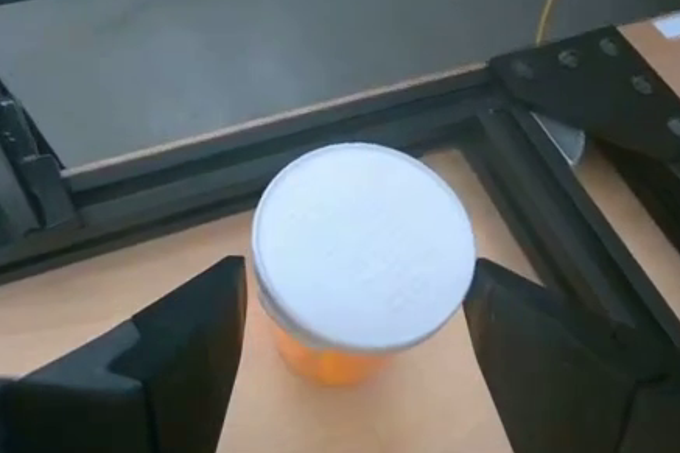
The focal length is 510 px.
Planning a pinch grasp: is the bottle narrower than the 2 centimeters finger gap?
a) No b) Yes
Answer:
a) No
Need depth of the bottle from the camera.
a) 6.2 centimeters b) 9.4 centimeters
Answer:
b) 9.4 centimeters
